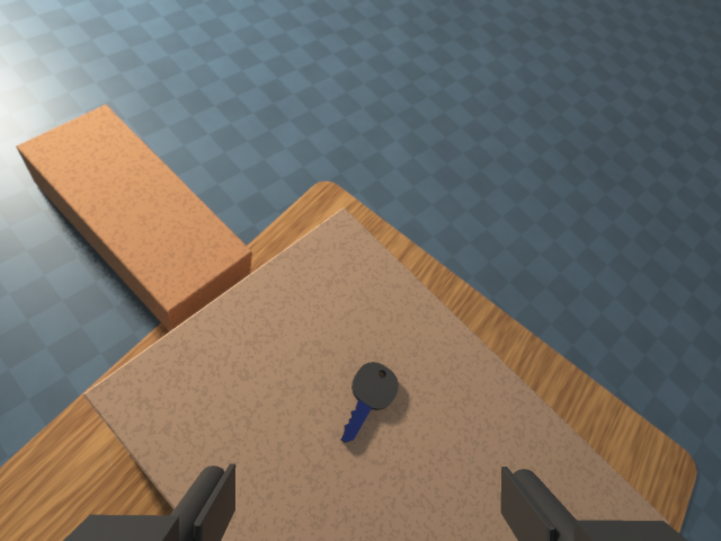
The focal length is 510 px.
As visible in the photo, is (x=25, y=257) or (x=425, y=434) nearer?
(x=425, y=434)

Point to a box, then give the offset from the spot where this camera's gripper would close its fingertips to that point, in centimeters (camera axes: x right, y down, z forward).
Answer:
(299,401), offset (-3.0, -0.1, 9.0)

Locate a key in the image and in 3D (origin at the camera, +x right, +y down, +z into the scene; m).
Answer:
(370, 395), at (0.004, 0.058, 0.239)

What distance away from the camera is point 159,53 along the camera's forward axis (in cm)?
43.6

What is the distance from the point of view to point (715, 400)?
1.330 feet

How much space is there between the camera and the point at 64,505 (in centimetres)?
27.0

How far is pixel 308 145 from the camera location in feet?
1.403

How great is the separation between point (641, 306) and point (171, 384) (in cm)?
38.1

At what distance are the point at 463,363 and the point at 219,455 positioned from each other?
4.97 inches

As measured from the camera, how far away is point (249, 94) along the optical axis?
0.439 m

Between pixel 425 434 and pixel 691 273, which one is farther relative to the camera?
pixel 691 273

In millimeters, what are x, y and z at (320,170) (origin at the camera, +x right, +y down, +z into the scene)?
(-33, -82, 418)

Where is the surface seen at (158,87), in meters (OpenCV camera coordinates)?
(-0.168, -0.152, 0.419)

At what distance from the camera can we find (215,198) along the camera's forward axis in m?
0.382

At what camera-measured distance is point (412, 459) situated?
23.4 centimetres

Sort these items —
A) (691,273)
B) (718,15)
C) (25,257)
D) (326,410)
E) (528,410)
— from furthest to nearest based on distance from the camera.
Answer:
(718,15) > (691,273) > (25,257) > (528,410) > (326,410)

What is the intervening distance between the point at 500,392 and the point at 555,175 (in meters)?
0.291

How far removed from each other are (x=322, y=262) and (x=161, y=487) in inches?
5.06

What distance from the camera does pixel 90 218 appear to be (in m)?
0.307
